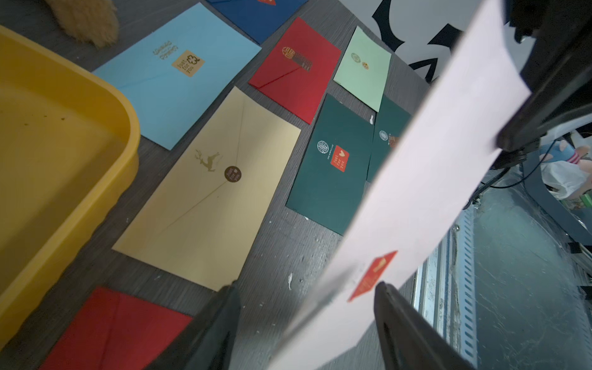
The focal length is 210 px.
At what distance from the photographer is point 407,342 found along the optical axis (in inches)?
2.75

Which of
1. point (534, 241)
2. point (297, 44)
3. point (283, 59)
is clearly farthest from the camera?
point (534, 241)

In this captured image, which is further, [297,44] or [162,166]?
[297,44]

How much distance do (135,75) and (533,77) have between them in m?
0.340

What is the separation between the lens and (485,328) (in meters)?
0.334

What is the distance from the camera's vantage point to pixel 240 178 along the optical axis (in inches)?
10.08

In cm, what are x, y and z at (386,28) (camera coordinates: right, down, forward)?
(25.5, -41.3, 57.9)

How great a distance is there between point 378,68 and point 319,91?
0.685 feet

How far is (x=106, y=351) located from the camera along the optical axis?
167 millimetres

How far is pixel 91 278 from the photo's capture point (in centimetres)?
17.7

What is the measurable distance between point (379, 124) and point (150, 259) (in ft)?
1.308

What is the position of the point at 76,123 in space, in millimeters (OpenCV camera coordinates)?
(-208, -55, 205)

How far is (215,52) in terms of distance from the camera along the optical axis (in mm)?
304

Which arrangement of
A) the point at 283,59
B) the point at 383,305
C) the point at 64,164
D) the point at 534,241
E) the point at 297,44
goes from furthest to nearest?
the point at 534,241 > the point at 297,44 > the point at 283,59 > the point at 64,164 > the point at 383,305

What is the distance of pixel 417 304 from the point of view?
0.977 feet

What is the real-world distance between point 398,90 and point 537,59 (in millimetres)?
438

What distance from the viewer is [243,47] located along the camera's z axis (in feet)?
1.080

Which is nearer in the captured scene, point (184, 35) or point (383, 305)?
point (383, 305)

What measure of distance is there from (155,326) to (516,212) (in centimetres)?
74.2

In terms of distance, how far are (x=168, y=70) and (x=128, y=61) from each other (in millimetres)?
40

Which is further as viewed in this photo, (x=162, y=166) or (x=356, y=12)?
(x=356, y=12)

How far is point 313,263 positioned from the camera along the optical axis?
0.257 meters

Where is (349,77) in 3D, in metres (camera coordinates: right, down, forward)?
(0.108, -0.203, 0.418)
